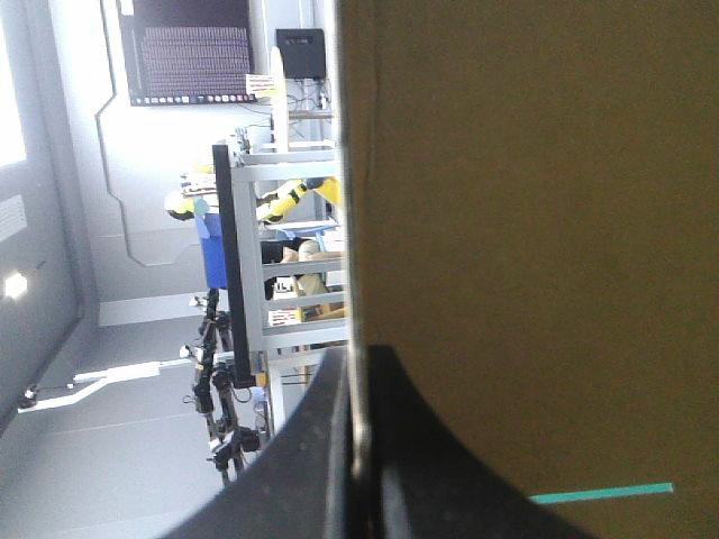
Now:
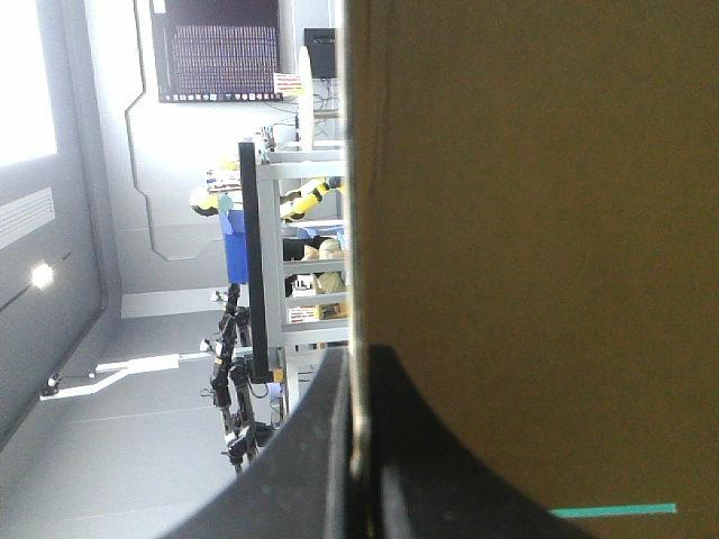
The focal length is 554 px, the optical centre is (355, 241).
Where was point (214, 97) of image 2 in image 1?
[186, 99]
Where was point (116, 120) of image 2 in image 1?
[86, 125]
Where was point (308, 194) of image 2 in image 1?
[285, 196]
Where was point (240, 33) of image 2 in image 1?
[211, 34]
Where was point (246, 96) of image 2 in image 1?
[219, 97]
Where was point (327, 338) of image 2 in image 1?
[310, 340]
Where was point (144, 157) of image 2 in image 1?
[117, 162]
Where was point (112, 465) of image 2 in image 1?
[95, 476]
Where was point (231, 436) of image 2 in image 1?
[216, 442]
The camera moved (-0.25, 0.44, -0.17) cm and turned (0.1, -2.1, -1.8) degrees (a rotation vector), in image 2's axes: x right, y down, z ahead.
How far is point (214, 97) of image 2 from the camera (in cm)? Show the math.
Match in image 1: (186, 99)
Lens distortion: small
Without the rotation = (186, 99) rotated by (-0.1, 2.1, 1.8) degrees = (212, 97)
Disparity in x = 212 - 214 = -2 px, too small to triangulate
Estimated depth ≈ 498.6 cm
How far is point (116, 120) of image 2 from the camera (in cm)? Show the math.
Match in image 1: (86, 125)
Lens distortion: small
Without the rotation = (86, 125) rotated by (-0.1, 2.1, 1.8) degrees = (114, 120)
Disparity in x = 114 - 116 = -2 px, too small to triangulate
Estimated depth ≈ 481.9 cm
